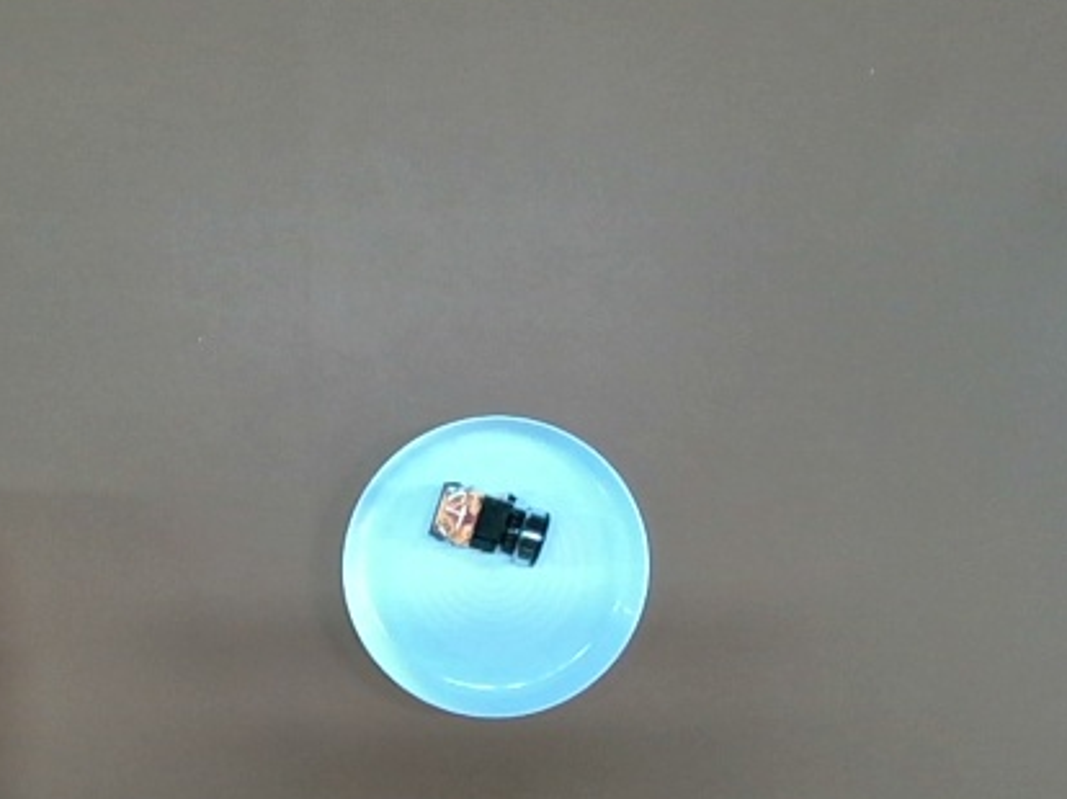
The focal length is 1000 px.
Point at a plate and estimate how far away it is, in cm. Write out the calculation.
Position in the image: (488, 635)
Edges: (388, 674), (603, 459)
Apparent size = sqrt((603 - 388)**2 + (674 - 459)**2) = 304 px
True size ~ 18.6 cm
Distance = focal length * true size / apparent size = 1000 * 18.6 / 304 = 61.2 cm
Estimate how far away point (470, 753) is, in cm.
63.9
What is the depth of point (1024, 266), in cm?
59.1
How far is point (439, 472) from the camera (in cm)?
61.0
